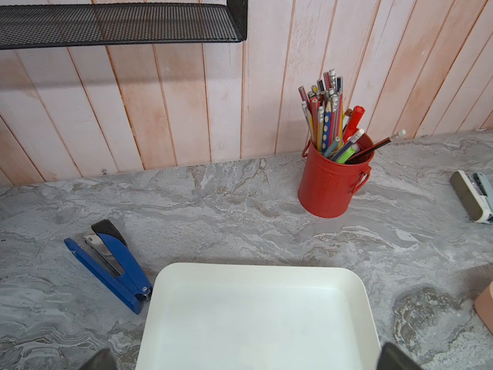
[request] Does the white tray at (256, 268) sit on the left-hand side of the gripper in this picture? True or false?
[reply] false
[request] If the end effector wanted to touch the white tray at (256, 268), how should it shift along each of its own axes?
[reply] 1.3 cm to the right / 14.5 cm down / 22.1 cm forward
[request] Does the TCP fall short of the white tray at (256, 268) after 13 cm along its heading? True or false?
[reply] true
